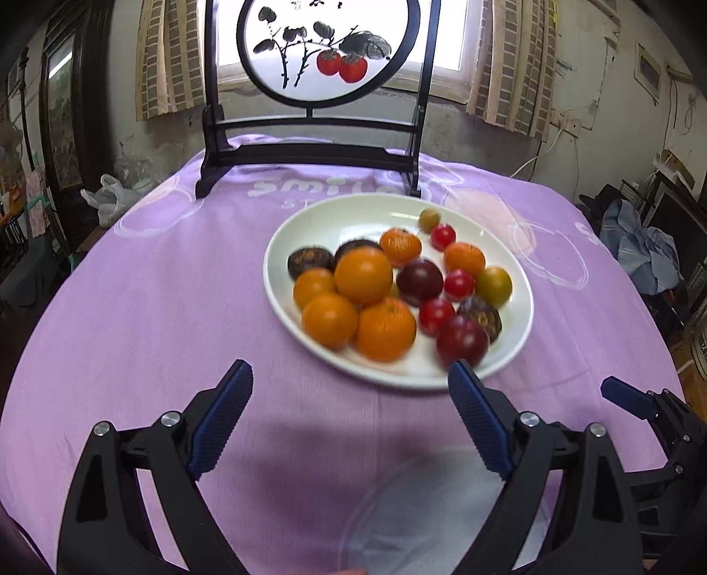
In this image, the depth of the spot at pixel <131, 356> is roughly 17cm.
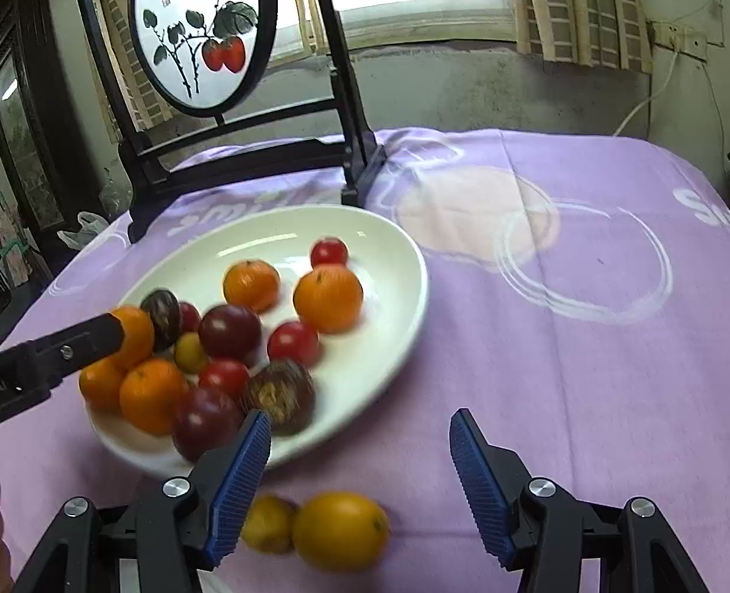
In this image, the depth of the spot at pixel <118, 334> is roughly 14cm.
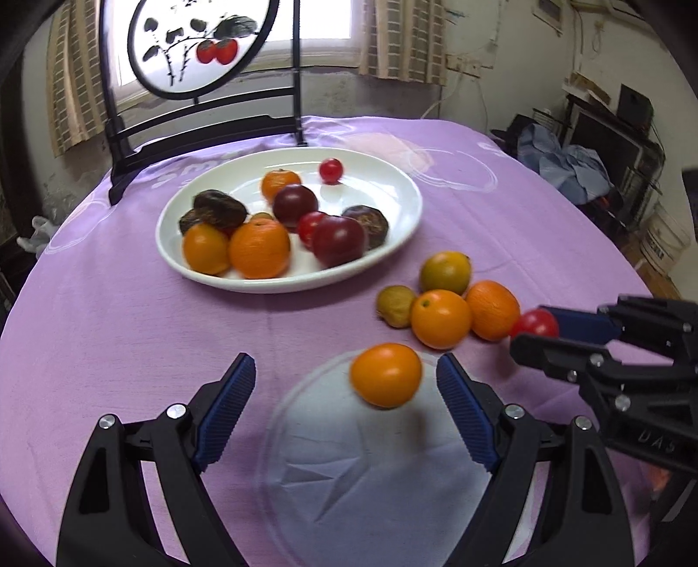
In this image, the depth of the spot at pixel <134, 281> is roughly 19cm.
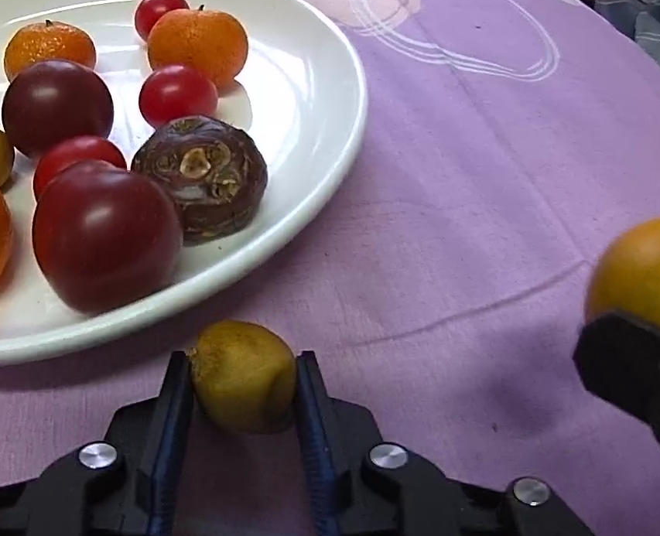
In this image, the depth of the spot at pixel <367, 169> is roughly 19cm.
